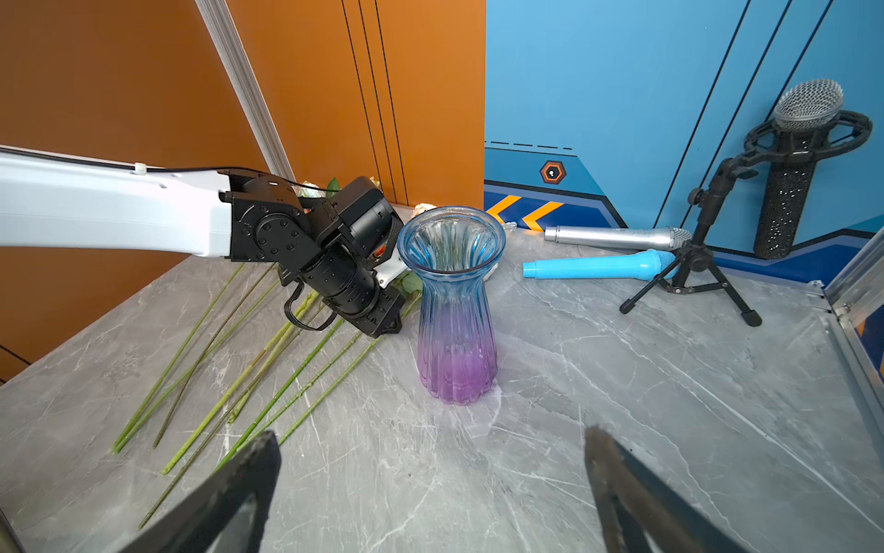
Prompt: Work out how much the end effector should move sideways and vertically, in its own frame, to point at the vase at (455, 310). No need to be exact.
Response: Move 2 centimeters right and 9 centimeters down.

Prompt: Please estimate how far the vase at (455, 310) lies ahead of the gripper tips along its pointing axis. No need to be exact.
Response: It's 20 centimeters.

